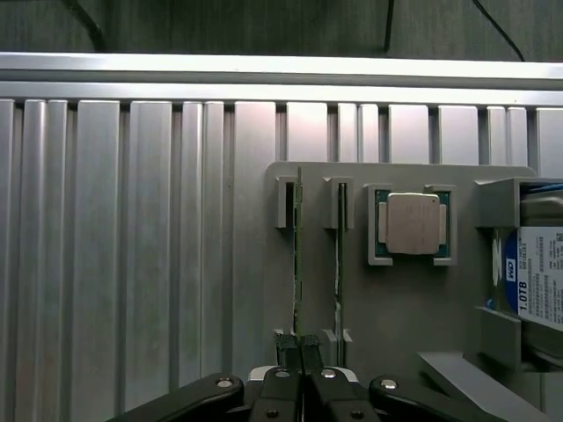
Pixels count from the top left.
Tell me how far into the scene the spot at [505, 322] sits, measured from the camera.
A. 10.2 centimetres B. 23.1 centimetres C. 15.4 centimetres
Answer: B
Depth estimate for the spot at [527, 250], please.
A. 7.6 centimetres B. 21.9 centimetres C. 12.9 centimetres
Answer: B
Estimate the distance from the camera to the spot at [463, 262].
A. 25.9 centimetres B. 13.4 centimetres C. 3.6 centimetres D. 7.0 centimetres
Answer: A
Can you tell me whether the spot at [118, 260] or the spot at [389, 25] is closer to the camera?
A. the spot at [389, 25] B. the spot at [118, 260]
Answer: B
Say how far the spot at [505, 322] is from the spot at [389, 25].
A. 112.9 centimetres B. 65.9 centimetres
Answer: A
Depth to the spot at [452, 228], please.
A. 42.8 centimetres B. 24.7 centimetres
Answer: B
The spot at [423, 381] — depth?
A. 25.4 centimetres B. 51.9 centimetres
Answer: A
